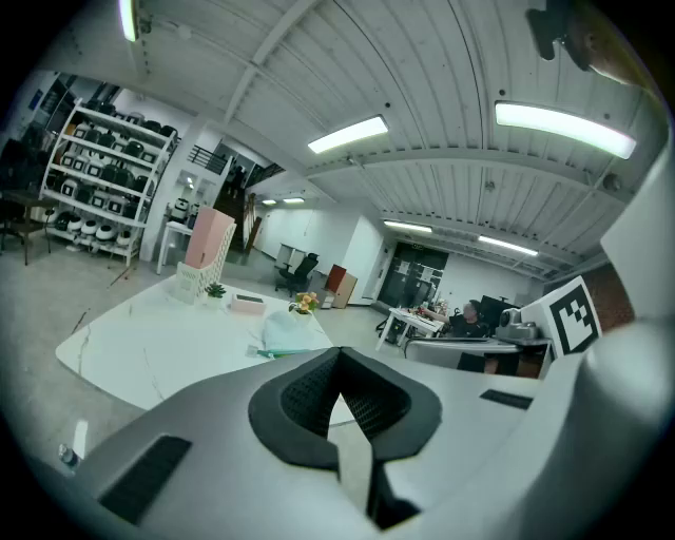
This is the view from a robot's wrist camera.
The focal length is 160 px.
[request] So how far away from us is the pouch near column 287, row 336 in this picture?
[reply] ~0.48 meters.
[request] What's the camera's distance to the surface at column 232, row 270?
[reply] ~3.12 meters.
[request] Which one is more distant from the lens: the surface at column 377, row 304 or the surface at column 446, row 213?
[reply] The surface at column 377, row 304.
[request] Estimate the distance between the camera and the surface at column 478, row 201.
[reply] ~2.11 meters.
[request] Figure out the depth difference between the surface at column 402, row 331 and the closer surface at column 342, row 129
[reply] ~1.41 meters.
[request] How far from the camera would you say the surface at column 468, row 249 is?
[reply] ~3.65 meters.
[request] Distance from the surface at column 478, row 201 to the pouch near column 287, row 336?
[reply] ~3.35 meters.
